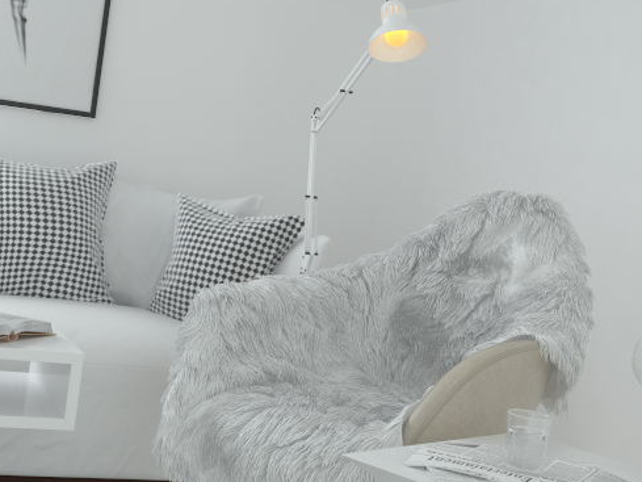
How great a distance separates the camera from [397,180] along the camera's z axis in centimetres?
443

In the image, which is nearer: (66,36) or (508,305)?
(508,305)

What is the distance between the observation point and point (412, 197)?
4.30 m

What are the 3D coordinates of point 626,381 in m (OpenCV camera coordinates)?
(0.80, 0.37, 3.13)

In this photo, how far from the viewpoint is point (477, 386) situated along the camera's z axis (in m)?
2.13

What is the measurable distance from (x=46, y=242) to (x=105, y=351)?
1.66 feet

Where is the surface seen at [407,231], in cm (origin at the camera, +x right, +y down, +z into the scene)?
(32, -4, 431)

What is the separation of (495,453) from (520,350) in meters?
0.36

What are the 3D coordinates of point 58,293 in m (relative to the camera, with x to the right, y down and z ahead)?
(-0.80, 0.16, 3.50)

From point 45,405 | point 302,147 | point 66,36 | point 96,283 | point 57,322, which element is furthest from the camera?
point 302,147

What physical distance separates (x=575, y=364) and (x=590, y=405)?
0.96 m

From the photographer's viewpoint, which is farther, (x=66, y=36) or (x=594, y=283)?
(x=66, y=36)

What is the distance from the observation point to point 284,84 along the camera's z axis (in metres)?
4.38

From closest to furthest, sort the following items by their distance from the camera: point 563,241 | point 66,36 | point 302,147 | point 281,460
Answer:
point 281,460, point 563,241, point 66,36, point 302,147

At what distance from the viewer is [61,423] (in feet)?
7.80

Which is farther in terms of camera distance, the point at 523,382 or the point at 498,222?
the point at 498,222

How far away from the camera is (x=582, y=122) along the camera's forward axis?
11.2ft

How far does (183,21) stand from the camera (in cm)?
420

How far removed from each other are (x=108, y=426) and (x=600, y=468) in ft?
5.07

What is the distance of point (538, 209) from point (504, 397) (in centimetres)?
61

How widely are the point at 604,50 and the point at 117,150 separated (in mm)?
1751

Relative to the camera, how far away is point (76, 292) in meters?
3.53

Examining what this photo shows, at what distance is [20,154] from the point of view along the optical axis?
13.2 ft
